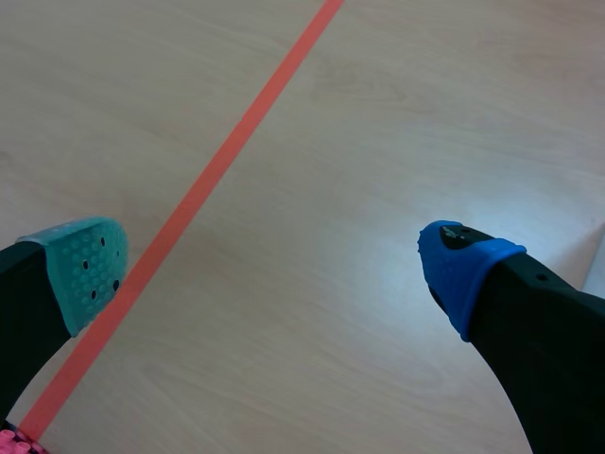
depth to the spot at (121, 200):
350 mm.
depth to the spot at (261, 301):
306 mm.
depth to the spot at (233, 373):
285 mm.
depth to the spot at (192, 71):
412 mm.
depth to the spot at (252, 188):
349 mm.
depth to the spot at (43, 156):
376 mm.
